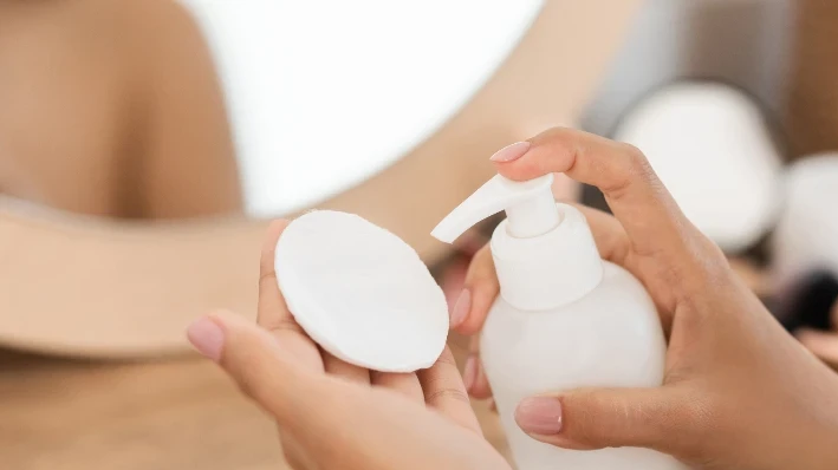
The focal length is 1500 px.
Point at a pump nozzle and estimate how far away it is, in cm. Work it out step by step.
Pixel: (511, 200)
Edges: (433, 229), (553, 200)
Apparent span = sqrt((553 - 433)**2 + (229 - 200)**2) = 123 px
True span ~ 3.6 cm
Distance from the camera = focal length * true span / apparent span = 1500 * 3.6 / 123 = 43.9 cm
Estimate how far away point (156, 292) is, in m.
0.629
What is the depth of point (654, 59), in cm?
75.7
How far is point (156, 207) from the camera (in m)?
0.623
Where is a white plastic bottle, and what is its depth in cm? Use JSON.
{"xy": [575, 352], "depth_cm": 43.7}
